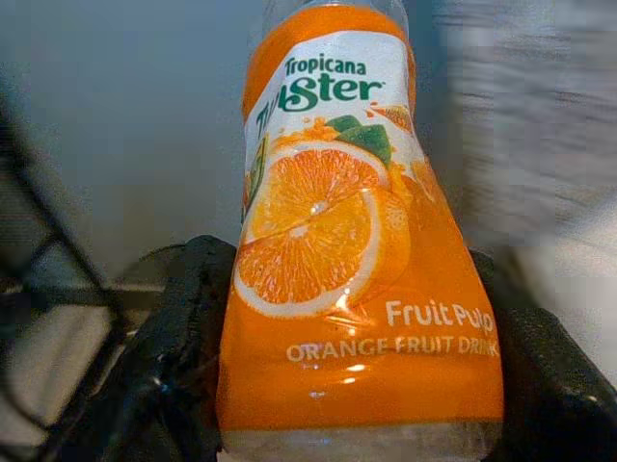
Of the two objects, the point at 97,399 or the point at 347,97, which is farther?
the point at 347,97

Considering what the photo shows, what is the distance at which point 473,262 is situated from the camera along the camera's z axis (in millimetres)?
78

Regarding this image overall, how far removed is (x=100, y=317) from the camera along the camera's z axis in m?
0.900

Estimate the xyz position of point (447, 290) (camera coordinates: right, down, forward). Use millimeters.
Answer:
(22, 10, 63)

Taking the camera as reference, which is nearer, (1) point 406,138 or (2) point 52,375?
(1) point 406,138

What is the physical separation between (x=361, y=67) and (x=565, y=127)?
203 mm

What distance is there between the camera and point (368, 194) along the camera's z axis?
0.219 feet

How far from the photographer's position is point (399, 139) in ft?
0.250

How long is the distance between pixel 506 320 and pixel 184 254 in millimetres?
61

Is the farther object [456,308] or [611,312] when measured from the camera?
[611,312]

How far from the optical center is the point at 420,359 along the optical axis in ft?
0.185

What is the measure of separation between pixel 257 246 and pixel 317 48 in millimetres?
50

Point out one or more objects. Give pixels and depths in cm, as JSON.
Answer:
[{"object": "Tropicana bottle", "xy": [337, 251], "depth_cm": 6.2}]

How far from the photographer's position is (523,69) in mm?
224

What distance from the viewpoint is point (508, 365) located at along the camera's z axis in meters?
0.064

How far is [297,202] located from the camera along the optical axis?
68 millimetres

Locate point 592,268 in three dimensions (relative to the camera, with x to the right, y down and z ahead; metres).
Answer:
(0.193, 0.029, 0.264)

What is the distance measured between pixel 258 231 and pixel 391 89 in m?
0.043
